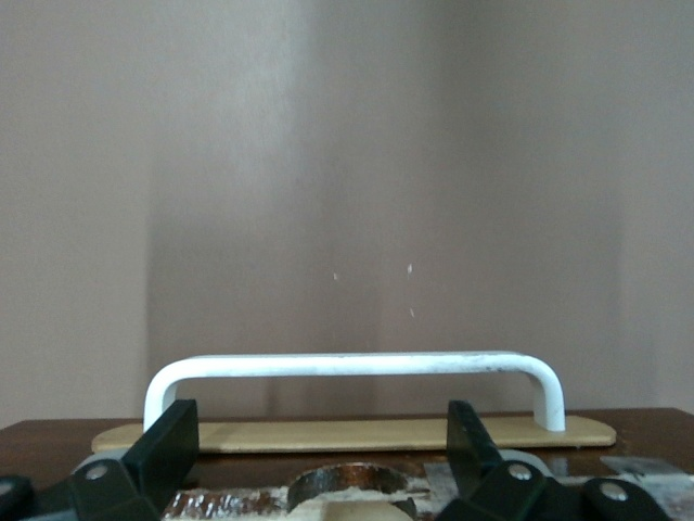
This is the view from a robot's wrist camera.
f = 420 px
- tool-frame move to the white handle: right: 0.8 cm; up: 1.9 cm; forward: 1.7 cm
